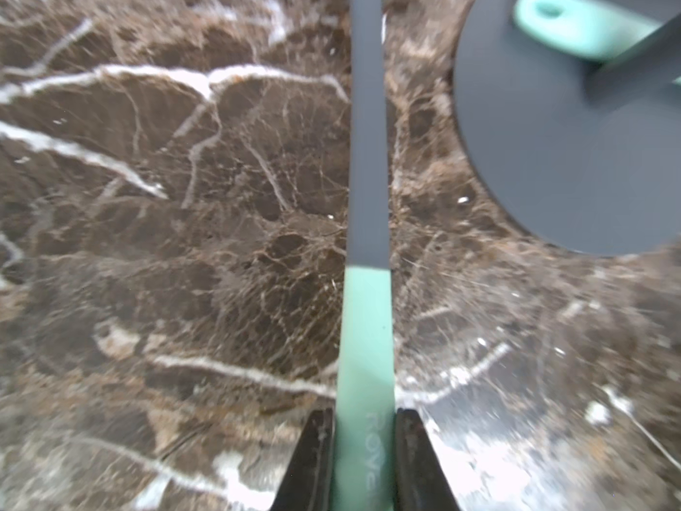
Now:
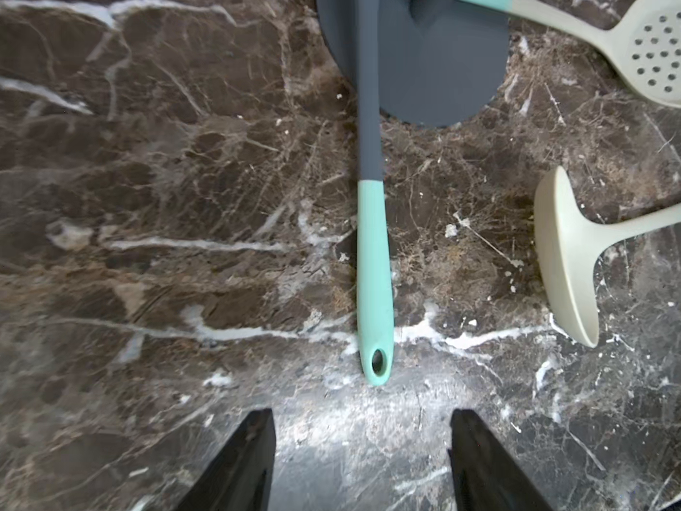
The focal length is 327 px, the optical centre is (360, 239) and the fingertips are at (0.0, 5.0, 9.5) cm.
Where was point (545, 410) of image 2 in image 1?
out of view
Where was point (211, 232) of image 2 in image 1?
[269, 361]
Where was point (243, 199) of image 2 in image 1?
[315, 324]
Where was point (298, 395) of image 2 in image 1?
out of view
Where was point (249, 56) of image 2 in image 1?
[355, 140]
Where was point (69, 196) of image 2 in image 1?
[124, 293]
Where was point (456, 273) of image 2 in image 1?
[596, 479]
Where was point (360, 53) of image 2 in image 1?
[500, 143]
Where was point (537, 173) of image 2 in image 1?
out of view
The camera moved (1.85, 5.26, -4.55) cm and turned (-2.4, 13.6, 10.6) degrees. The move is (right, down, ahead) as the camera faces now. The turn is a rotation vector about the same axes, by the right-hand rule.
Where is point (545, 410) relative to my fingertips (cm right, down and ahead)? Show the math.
In image 1: out of view, so can't triangulate
Estimated depth: about 22.5 cm
Right of the camera: about 12.8 cm
Down from the camera: about 11.1 cm
Offset = (right, down, depth) - fingertips = (12.8, 11.1, 22.5) - (0.0, 5.0, 9.5) = (12.8, 6.1, 13.0) cm
Is that point where the fingertips would close? no
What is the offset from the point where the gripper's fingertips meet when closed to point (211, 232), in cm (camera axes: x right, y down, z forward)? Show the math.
In image 1: (269, 361)
Lens distortion: small
Corrected for the turn = (269, 361) rotated by (2.4, -13.6, -10.6) degrees = (206, 379)
Parallax in y = 379 - 232 = 147 px
Pixels from centre = 379 - 239 = 140 px
Depth = (focal length * move down - pixels from centre * move ahead) / parallax = (327 * 5.26 - 140 * (-4.55)) / 147 = (1720.02 - (-637)) / 147 = 2357.02 / 147 = 16.0 cm
Right of the camera = (x - centre x) * depth / focal length = (211 - 360) * 16.0 / 327 = -7.3 cm
Down from the camera = (y - centre y) * depth / focal length = (232 - 239) * 16.0 / 327 = -0.3 cm
Offset = (right, down, depth) - fingertips = (-7.3, -0.3, 16.0) - (0.0, 5.0, 9.5) = (-7.3, -5.3, 6.5) cm
Is that point where the fingertips would close? no
